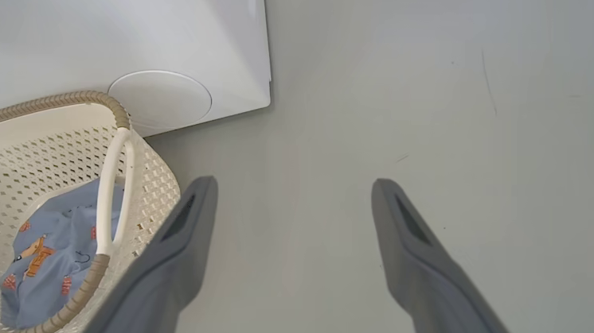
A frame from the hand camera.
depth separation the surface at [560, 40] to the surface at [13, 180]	77 mm
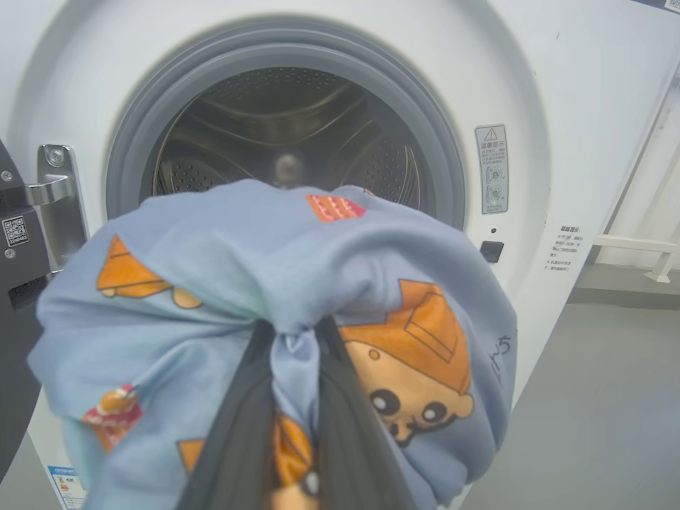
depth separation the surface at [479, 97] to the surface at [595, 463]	390 mm
